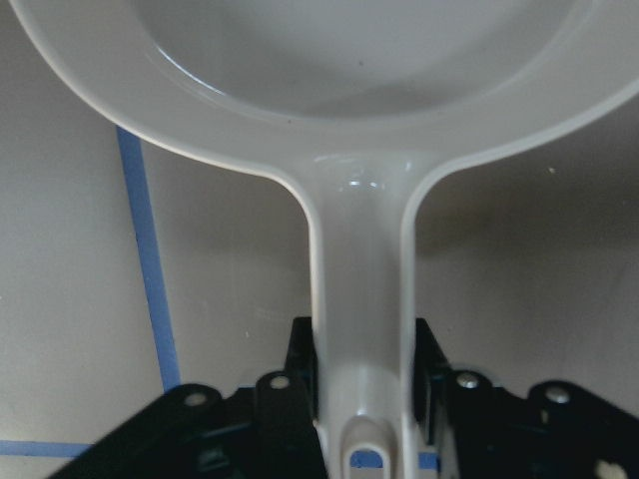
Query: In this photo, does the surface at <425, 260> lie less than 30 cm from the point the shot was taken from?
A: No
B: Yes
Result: B
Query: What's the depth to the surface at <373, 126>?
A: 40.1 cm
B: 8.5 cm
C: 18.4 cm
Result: C
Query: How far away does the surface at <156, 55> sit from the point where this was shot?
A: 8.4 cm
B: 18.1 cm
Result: B
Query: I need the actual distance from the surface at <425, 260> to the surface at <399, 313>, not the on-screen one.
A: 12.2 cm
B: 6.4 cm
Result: B
